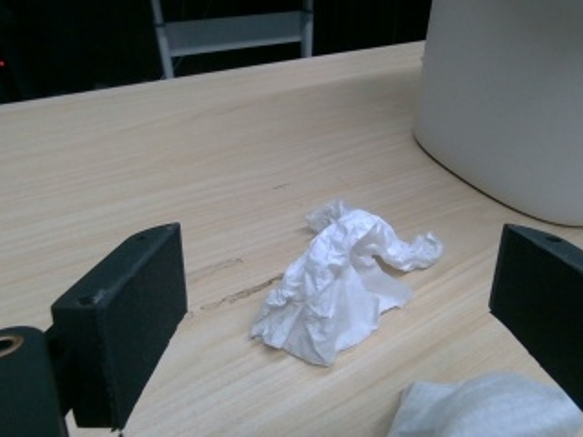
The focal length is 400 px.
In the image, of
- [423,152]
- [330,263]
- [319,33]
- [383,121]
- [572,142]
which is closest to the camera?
[330,263]

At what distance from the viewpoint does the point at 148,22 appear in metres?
1.580

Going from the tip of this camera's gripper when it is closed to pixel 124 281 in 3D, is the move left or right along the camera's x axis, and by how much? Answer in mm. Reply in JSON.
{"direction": "left", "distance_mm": 43}

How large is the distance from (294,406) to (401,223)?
0.139m

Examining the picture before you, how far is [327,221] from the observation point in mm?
241

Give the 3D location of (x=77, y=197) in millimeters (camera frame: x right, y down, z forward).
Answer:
(-150, -15, 281)

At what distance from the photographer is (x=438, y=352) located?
0.184m

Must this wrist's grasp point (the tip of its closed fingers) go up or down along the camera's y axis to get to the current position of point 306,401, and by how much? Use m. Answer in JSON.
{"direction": "down", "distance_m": 0.070}

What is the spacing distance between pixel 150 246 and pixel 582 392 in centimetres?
8.8

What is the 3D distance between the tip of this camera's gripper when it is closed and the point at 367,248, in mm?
88

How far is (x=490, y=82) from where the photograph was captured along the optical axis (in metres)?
0.244

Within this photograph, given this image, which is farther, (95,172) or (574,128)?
(95,172)

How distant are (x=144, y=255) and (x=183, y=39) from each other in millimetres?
1976

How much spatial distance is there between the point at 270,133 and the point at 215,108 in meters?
0.078

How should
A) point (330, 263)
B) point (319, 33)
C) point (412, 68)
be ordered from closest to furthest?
point (330, 263) < point (412, 68) < point (319, 33)

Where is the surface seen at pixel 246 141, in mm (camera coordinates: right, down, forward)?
(-38, -67, 344)

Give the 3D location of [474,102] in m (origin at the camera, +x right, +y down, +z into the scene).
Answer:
(0.123, -0.078, 0.261)

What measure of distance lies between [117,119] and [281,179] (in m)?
0.189

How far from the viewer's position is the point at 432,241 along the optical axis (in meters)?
0.227

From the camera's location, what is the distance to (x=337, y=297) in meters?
0.185

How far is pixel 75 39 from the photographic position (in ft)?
4.570

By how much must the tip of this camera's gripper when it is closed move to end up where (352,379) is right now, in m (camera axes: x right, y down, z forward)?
(0.014, 0.064, 0.061)

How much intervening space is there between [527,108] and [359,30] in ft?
6.511

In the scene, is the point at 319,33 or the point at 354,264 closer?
the point at 354,264

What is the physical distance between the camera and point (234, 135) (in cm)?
35.0

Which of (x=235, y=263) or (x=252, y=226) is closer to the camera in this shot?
(x=235, y=263)

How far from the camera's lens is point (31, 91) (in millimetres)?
1343
